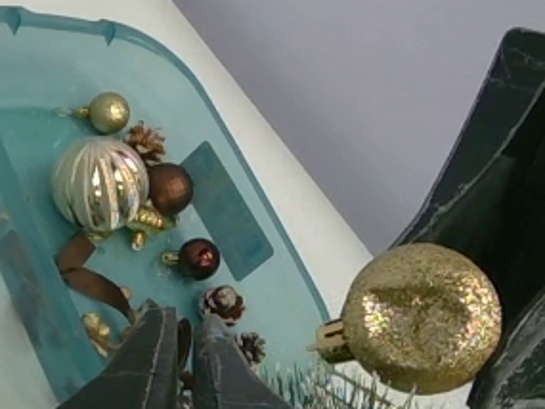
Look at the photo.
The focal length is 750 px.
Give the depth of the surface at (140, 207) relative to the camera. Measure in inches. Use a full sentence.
The surface at (140, 207) has a depth from the camera of 23.7 inches.

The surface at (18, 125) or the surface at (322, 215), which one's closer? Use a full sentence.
Between the surface at (322, 215) and the surface at (18, 125), the one that comes first in depth is the surface at (18, 125).

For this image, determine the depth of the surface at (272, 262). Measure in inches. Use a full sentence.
From the viewpoint of this photo, the surface at (272, 262) is 25.8 inches away.

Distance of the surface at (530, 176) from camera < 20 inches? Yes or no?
yes

